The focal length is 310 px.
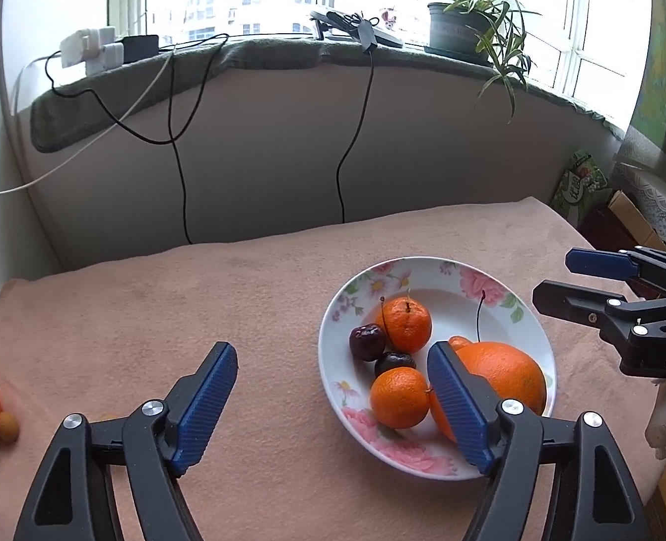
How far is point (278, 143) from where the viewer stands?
1.247 feet

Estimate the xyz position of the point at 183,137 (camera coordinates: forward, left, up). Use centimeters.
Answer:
(32.9, 19.1, 16.8)

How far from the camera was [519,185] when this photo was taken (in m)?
0.620

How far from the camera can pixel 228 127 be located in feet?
1.126

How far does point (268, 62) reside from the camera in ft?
1.014

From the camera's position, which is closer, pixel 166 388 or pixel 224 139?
pixel 166 388

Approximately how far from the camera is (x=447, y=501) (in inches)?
5.42

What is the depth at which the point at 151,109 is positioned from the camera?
29.2 cm

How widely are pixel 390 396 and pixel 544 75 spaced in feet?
6.871

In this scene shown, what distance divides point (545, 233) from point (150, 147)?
0.556 meters

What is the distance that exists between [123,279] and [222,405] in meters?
0.235

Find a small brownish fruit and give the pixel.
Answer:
(7, 427)

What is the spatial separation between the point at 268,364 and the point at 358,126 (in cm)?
34.4

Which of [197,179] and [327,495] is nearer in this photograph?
[327,495]

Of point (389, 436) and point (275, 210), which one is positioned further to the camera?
point (275, 210)

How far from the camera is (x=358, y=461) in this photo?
16.2cm

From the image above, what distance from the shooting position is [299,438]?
172 mm

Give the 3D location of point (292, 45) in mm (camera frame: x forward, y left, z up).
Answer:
(308, 52, 283)
